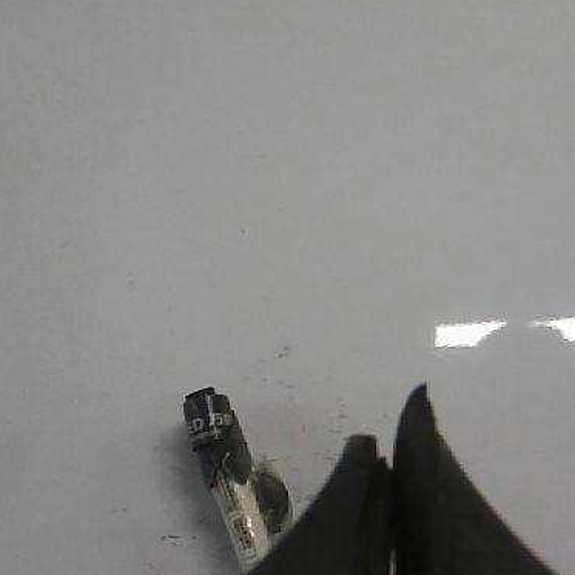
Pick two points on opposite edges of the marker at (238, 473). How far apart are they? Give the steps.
Actual size: about 3.1 cm
Opposite edges: (208, 486), (270, 461)
Apparent size = sqrt((270 - 208)^2 + (486 - 461)^2) = 67 px
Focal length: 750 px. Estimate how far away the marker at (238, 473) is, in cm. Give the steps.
Distance = focal length * actual size / apparent size = 750 * 3.1 / 67 = 34.7 cm
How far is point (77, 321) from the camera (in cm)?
35.4
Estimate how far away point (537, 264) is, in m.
0.36
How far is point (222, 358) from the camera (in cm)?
35.3
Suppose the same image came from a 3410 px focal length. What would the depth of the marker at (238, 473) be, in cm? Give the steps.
Distance = focal length * actual size / apparent size = 3410 * 3.1 / 67 = 157.8 cm
